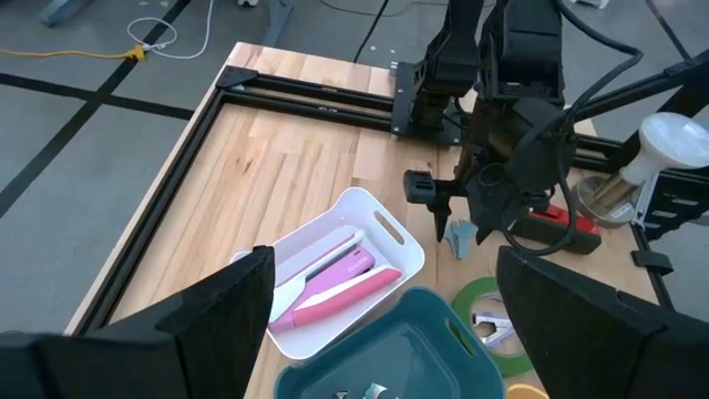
Express the location of the pink stapler relative to the camera as a 3D vector in centimetres, with the axes being x right, y down, z forward.
(-4.7, 10.8, 42.9)
Output the position of the green tape roll minus the position of the fingertips, along camera axes x right, y down, z forward, in centimetres.
(17.7, 17.5, 31.7)
